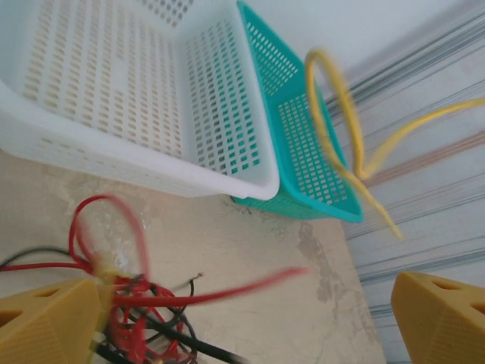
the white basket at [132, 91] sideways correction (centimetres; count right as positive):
-12.9
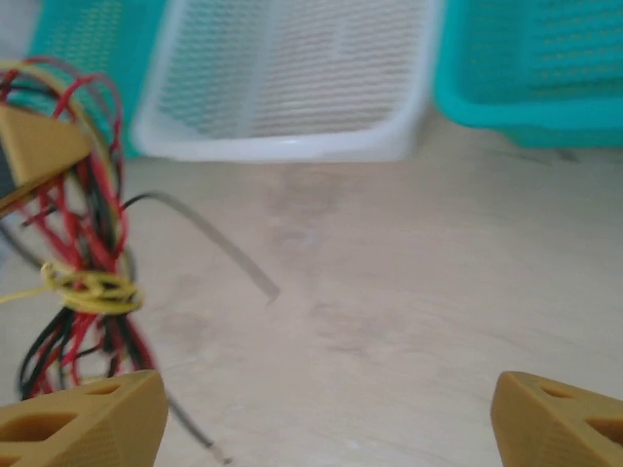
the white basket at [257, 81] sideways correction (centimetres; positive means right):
-8.2
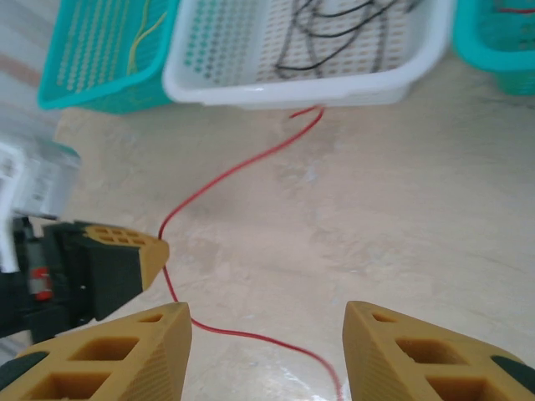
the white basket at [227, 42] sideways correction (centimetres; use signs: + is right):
-5.1
